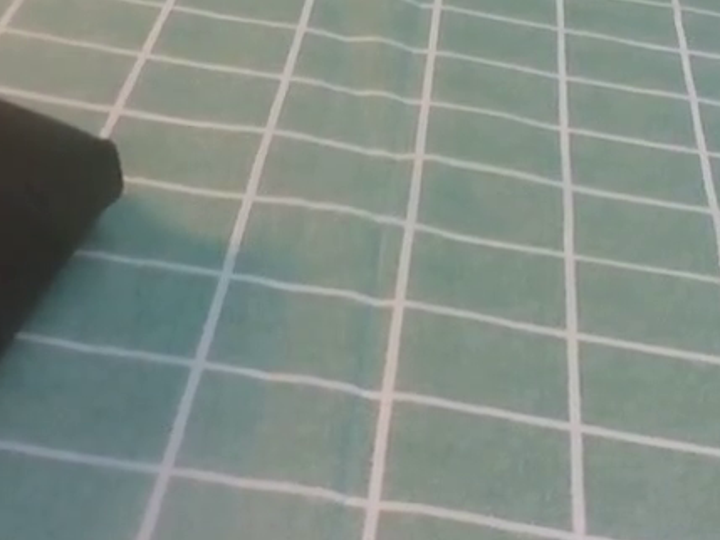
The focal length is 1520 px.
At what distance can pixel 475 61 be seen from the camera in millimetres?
484

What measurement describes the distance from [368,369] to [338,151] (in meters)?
0.095

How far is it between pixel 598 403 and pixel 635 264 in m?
0.060

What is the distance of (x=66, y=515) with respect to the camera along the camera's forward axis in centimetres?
30.7

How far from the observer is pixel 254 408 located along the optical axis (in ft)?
1.112

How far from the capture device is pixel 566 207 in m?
0.419

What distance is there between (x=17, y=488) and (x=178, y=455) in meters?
0.034

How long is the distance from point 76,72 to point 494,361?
16.5cm

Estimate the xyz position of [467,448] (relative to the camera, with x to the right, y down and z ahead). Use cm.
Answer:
(2.4, 4.0, 33.6)

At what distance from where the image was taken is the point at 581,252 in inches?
15.82

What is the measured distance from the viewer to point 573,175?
1.424ft

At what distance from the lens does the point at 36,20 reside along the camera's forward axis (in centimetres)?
46.9

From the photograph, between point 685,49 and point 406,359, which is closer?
point 406,359

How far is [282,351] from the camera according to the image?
14.02 inches

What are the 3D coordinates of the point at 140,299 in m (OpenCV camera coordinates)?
(-0.052, 0.007, 0.366)

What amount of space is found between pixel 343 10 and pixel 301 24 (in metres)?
0.018

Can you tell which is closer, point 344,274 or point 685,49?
point 344,274

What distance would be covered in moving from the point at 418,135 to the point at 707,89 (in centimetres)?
10.8

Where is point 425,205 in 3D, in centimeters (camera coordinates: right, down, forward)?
(1.8, -1.8, 41.2)

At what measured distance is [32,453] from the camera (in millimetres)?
321
